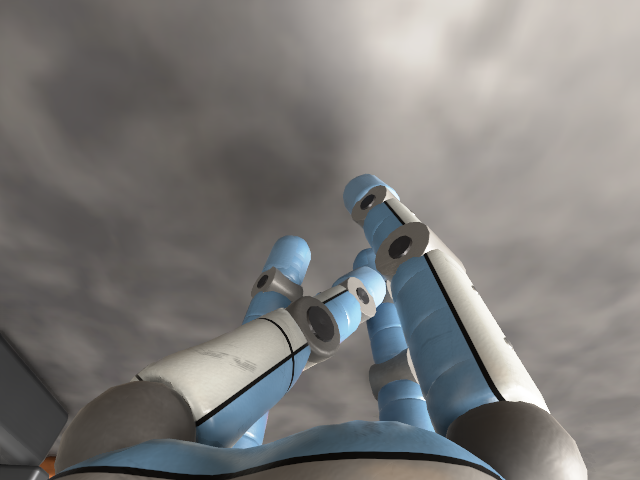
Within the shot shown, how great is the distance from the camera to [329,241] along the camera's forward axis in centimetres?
17.7

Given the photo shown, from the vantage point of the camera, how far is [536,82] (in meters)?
0.13

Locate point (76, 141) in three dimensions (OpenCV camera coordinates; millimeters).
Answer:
(-104, -42, 149)

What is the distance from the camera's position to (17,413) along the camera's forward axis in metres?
0.24

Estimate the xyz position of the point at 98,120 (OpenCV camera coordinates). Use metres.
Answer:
(-0.091, -0.049, 0.143)

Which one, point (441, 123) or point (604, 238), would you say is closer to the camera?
point (441, 123)

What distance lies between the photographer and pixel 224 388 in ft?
0.17

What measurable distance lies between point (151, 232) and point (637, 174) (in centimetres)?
22.4

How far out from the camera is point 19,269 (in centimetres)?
19.7

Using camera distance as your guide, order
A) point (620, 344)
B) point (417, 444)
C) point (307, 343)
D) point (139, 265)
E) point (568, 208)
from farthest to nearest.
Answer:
point (620, 344), point (139, 265), point (568, 208), point (307, 343), point (417, 444)

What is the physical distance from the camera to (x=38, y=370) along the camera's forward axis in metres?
0.26

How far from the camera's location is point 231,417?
51mm

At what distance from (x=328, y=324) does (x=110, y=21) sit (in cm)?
12.8

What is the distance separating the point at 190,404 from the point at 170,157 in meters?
0.13

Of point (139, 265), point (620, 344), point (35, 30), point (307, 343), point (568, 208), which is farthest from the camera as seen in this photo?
point (620, 344)

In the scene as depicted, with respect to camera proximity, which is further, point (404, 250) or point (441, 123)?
point (441, 123)

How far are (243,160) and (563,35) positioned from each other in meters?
0.13

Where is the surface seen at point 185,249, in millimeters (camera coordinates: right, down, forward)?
(-71, 5, 184)

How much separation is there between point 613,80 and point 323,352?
0.14m

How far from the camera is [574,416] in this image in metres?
0.27

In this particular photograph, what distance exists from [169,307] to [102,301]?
0.132 ft

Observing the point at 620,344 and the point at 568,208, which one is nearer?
the point at 568,208

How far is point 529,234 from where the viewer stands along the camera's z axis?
17.0cm
